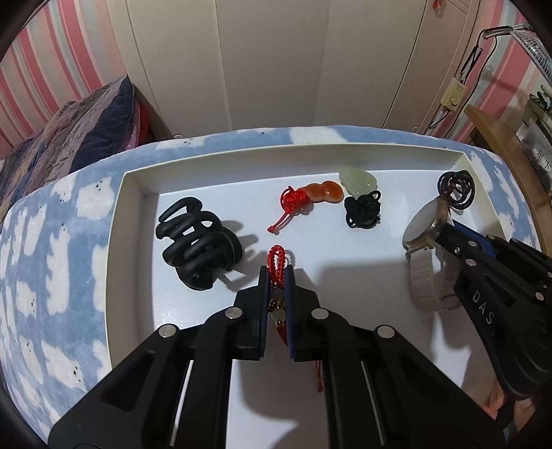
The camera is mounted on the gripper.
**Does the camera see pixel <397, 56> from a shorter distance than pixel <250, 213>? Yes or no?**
no

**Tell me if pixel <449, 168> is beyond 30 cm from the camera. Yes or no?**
no

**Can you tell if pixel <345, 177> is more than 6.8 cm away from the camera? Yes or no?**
yes

